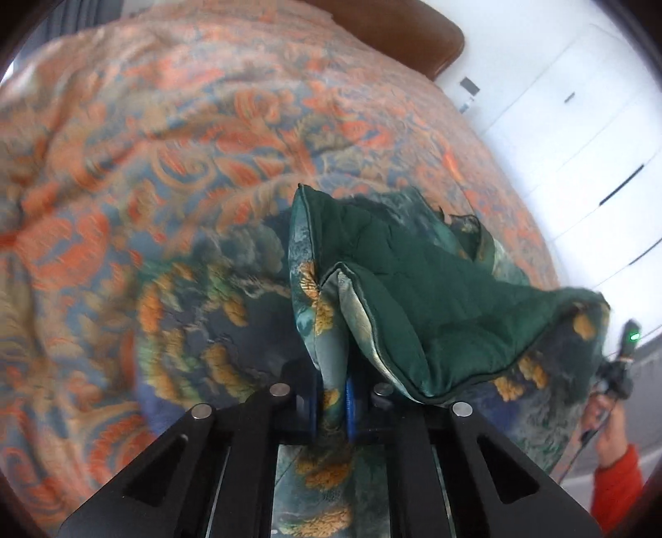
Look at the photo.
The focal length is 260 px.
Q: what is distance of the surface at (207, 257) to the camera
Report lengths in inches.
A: Approx. 6.1 inches.
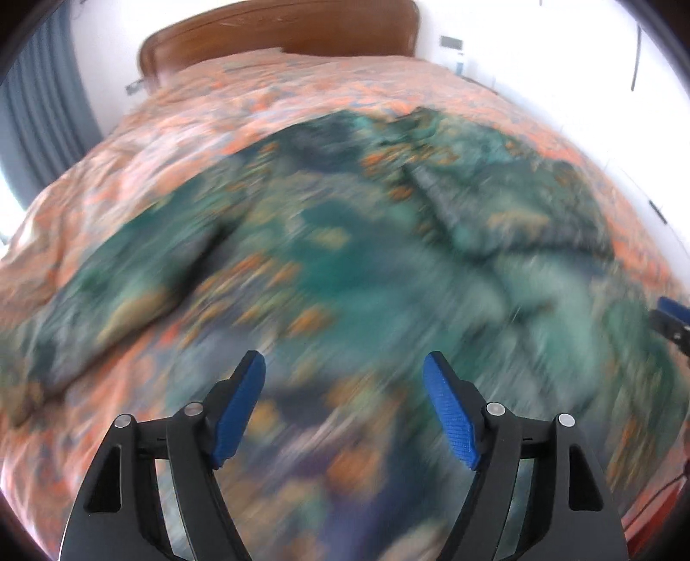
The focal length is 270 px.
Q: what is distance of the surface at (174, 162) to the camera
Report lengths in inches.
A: Approx. 13.9 inches.
